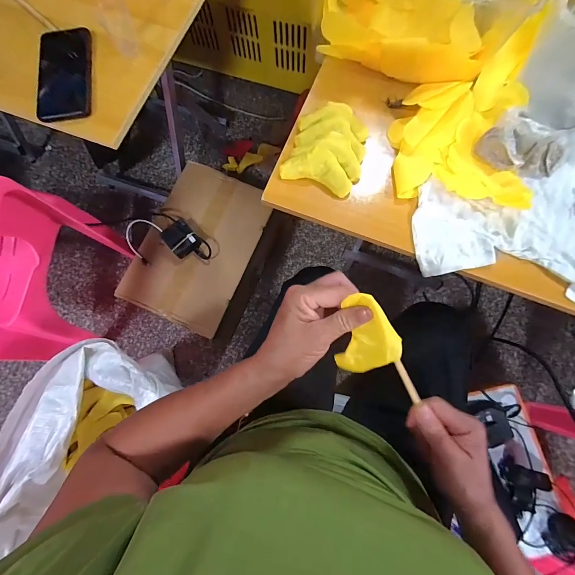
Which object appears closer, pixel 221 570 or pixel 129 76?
pixel 221 570

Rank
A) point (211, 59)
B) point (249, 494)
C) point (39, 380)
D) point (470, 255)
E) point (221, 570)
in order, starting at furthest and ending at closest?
point (211, 59) → point (39, 380) → point (470, 255) → point (249, 494) → point (221, 570)

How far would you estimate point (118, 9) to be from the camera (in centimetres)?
43.4

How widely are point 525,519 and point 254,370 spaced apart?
724 mm

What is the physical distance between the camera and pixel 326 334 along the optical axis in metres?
0.260

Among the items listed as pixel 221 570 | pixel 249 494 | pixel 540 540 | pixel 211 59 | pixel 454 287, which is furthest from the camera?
pixel 211 59

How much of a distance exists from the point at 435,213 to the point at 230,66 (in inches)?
39.20

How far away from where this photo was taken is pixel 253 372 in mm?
278

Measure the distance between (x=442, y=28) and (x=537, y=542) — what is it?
0.975 meters

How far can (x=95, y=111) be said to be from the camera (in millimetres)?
451

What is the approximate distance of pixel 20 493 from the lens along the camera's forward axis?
0.446 meters

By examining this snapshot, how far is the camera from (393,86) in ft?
1.621

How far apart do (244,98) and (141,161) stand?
17.59 inches

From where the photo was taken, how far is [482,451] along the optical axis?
0.958ft

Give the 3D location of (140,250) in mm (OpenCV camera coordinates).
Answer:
(-381, -96, 771)

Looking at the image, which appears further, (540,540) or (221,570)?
(540,540)

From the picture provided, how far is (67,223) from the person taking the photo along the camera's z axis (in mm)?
645

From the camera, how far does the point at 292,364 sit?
26.8 cm

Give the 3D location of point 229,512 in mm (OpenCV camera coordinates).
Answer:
(-39, 151, 200)

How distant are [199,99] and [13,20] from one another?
1.888 ft

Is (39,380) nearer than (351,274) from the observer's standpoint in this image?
Yes

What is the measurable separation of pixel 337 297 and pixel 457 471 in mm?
205

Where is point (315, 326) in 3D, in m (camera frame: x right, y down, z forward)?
(0.025, 0.034, 0.262)
